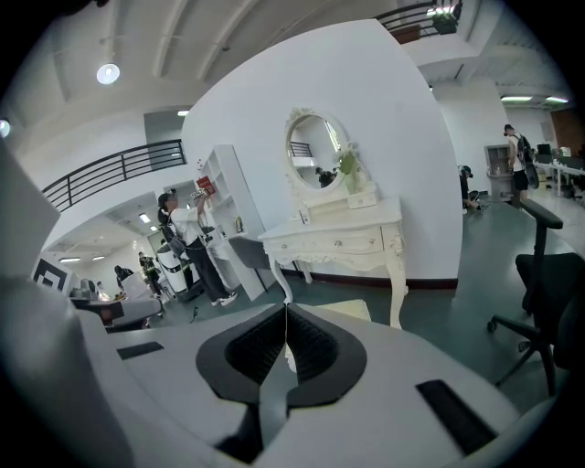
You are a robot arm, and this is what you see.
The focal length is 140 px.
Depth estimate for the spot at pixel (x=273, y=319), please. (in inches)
Maybe 3.6 in.
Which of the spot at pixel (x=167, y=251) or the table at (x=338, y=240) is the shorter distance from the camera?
The table at (x=338, y=240) is closer to the camera.
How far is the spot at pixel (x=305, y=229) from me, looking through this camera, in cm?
That's 79.3 cm.
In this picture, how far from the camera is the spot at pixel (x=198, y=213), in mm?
That's 1414 mm.
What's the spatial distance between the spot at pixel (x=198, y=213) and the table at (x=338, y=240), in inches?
Approximately 59.3 in.
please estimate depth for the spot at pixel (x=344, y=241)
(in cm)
Its depth is about 64.6 cm.
